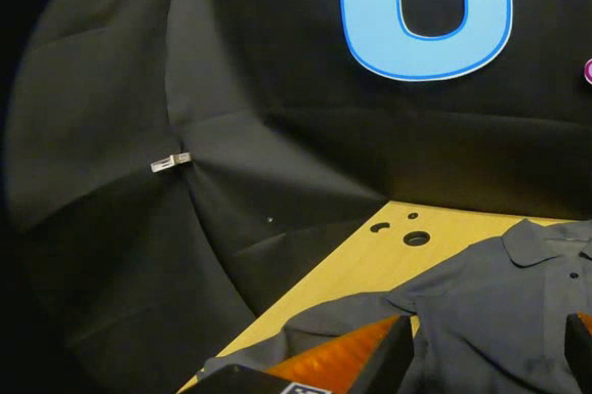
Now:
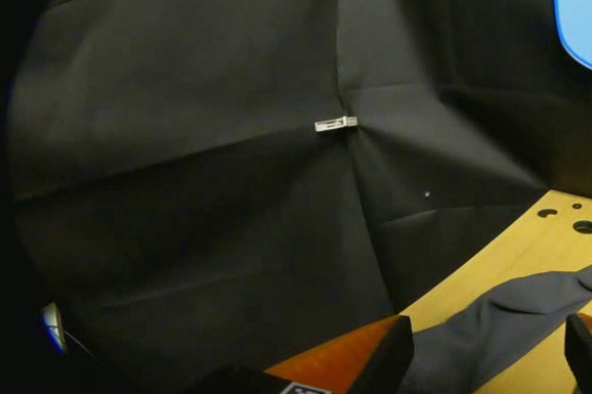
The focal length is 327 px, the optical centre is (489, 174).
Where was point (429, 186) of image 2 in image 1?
[271, 212]
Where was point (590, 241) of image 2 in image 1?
[418, 253]
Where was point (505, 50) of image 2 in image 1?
[308, 66]
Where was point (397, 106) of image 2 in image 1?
[226, 136]
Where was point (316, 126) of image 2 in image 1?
[153, 167]
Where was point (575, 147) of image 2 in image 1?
[390, 158]
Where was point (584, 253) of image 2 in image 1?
[408, 267]
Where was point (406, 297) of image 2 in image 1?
hidden
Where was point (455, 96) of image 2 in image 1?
[277, 118]
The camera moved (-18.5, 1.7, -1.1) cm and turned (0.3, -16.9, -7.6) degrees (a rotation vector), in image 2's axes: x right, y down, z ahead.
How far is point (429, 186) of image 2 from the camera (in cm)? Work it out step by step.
In image 1: (271, 212)
Lens distortion: too large to triangulate
Depth by eye ~ 83.1 cm
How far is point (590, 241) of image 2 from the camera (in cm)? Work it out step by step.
In image 1: (418, 253)
Lens distortion: too large to triangulate
Depth by eye ~ 59.8 cm
